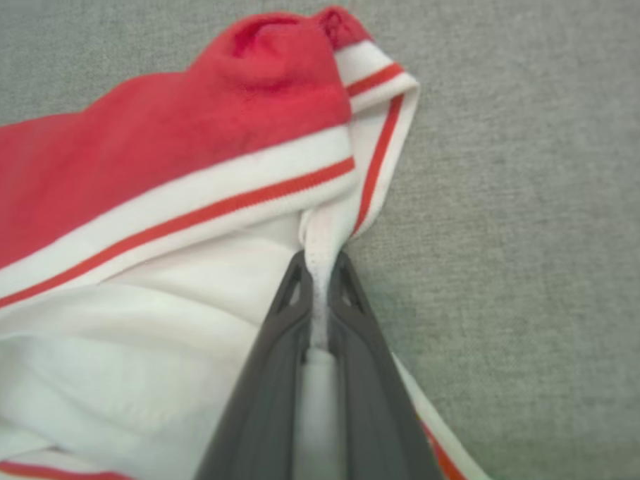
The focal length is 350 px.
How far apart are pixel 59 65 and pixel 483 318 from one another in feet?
0.57

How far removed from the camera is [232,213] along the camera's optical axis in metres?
0.09

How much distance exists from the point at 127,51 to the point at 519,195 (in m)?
0.14

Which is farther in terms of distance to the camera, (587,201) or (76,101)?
(76,101)

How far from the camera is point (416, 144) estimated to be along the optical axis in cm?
10.2

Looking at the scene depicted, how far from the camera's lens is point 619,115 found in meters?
0.09

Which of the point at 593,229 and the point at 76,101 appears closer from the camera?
the point at 593,229

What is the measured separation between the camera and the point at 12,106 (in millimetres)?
130

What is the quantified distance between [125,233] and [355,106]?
0.07 metres

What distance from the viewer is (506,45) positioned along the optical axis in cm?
10.3

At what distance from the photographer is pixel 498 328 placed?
3.56 inches

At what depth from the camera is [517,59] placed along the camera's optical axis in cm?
10.2

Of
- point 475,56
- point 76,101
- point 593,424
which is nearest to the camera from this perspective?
point 593,424

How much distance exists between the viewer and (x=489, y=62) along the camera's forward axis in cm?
10.3

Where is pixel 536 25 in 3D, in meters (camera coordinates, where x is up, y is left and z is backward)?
(0.067, -0.067, -0.103)

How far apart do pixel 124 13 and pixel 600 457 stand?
0.21m

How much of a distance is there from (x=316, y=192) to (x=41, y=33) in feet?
0.47

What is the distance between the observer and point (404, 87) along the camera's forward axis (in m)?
0.10

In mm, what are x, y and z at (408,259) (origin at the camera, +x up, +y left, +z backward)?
(-5, -25, -97)

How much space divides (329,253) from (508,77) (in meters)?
0.08

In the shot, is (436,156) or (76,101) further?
(76,101)

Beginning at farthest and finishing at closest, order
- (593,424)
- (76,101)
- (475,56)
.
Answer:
(76,101) > (475,56) > (593,424)

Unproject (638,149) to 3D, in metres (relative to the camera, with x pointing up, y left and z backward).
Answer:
(0.025, -0.089, -0.092)
